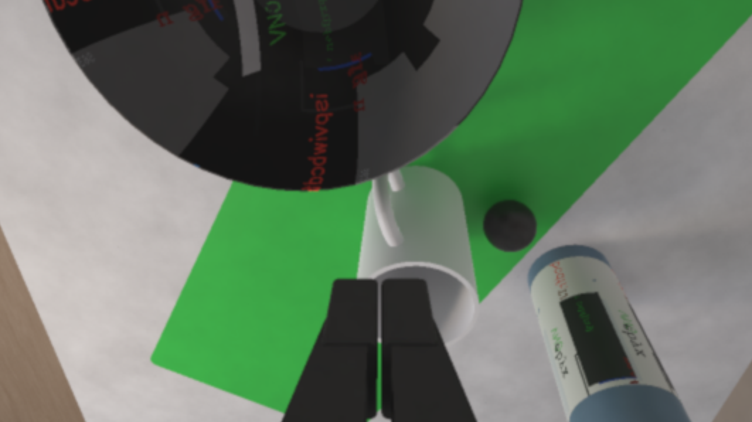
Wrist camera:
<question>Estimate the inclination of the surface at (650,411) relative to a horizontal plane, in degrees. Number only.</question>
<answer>90</answer>
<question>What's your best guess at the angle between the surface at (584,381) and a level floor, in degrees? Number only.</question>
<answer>90</answer>
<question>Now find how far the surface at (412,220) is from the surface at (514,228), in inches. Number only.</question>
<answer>3.4</answer>
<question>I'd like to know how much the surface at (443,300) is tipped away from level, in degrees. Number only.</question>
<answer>90</answer>
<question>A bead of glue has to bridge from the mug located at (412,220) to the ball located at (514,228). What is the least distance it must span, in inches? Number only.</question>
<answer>0.5</answer>
